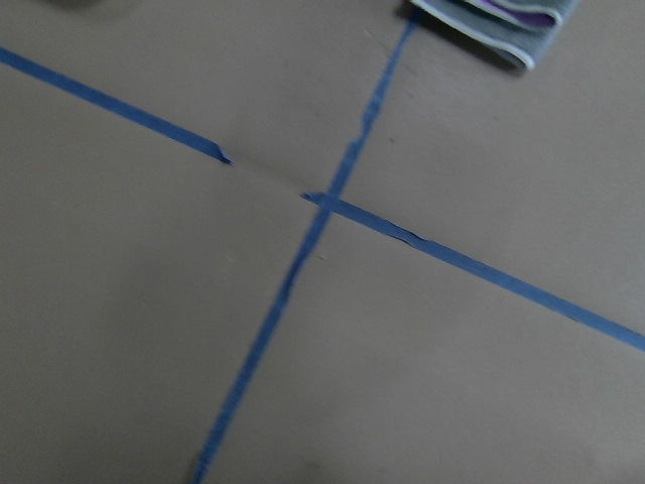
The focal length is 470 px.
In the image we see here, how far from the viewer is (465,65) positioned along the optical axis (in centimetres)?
32.2

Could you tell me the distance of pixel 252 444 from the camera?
1.051 ft

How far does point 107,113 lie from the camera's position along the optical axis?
319 mm

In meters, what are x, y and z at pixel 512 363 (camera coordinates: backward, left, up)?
(-0.321, -0.130, -0.085)

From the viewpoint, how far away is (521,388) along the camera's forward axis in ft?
1.05

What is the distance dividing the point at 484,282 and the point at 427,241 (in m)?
0.05

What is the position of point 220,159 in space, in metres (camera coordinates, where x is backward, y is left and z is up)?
(-0.319, 0.071, 0.055)

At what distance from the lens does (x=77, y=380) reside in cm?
31.9

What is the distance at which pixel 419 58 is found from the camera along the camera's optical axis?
321 mm

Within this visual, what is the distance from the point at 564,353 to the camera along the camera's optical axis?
1.055 ft

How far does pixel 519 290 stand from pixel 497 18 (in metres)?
0.18

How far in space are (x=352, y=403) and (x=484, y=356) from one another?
3.80 inches

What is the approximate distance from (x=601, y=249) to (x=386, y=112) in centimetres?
17.6

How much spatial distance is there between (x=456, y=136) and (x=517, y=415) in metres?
0.20

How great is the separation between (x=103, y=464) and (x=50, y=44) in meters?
0.29

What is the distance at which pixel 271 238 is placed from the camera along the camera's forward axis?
1.049 ft

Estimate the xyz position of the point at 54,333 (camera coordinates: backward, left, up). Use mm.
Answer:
(-319, 184, -64)

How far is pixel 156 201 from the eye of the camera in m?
0.32
